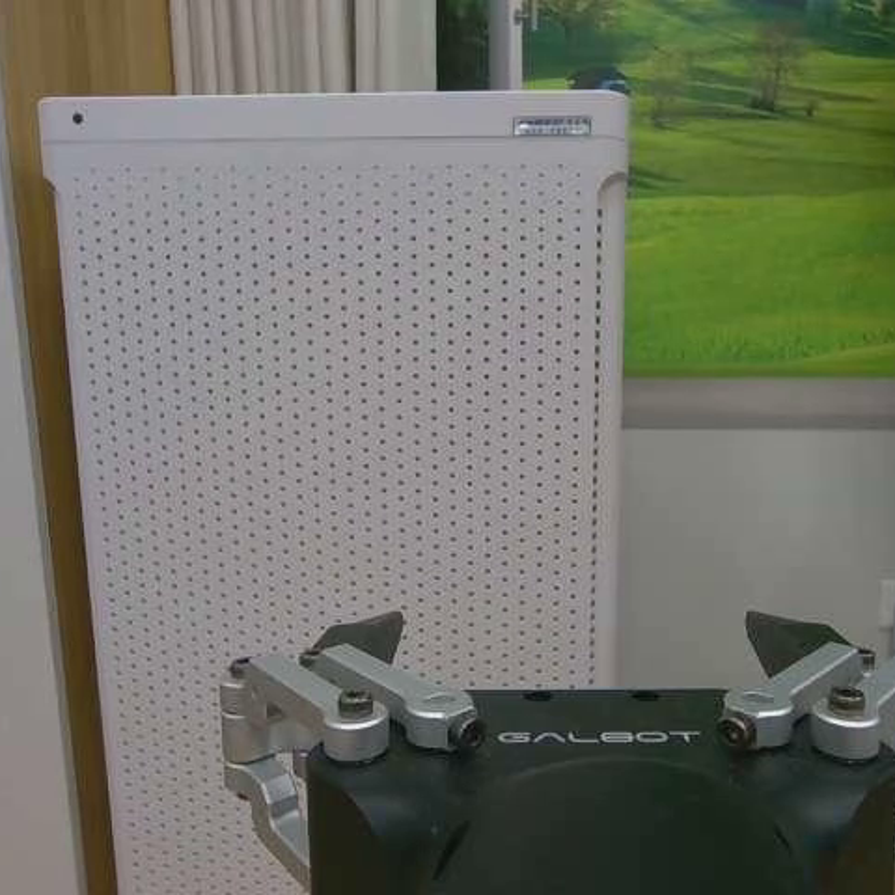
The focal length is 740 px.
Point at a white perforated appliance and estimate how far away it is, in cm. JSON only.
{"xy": [345, 302], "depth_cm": 70.2}
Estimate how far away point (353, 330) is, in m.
0.707
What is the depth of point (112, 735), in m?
0.798
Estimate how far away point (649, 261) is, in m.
1.185
